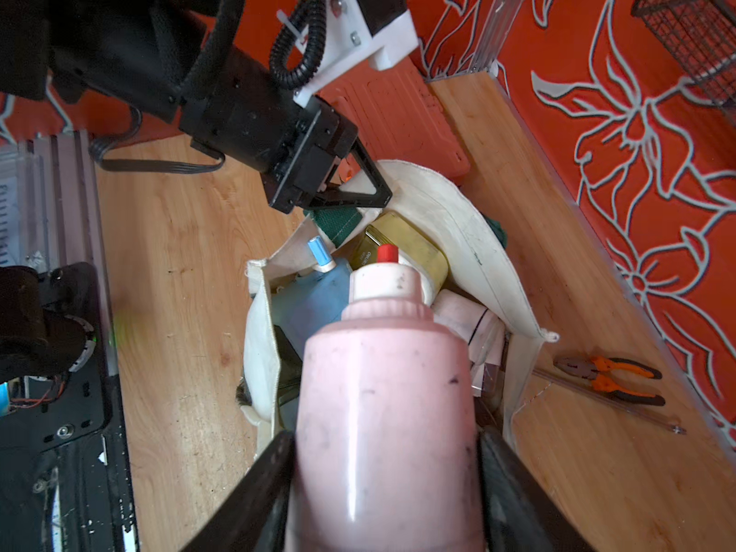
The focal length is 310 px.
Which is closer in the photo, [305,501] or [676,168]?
[305,501]

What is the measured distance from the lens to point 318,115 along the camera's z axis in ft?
0.60

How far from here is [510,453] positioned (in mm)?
74

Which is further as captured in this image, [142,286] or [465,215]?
[142,286]

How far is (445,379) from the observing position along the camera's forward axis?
3.15 inches

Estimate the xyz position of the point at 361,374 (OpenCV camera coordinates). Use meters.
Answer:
(-0.001, 0.023, 0.078)

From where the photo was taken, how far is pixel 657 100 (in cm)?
39.8

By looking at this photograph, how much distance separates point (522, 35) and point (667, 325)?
0.55 m

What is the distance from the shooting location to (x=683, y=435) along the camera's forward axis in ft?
1.34

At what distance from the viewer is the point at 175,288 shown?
17.24 inches

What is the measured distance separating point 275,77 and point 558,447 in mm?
490

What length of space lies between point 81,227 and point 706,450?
920 millimetres

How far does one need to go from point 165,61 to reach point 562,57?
0.61 metres

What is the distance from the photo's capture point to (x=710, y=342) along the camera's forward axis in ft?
1.38

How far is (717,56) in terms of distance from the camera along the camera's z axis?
30.9 centimetres

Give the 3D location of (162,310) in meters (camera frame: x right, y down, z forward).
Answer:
(-0.269, 0.042, 0.427)

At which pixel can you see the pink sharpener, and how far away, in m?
[380,382], 0.076 m

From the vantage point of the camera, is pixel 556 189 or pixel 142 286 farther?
pixel 556 189
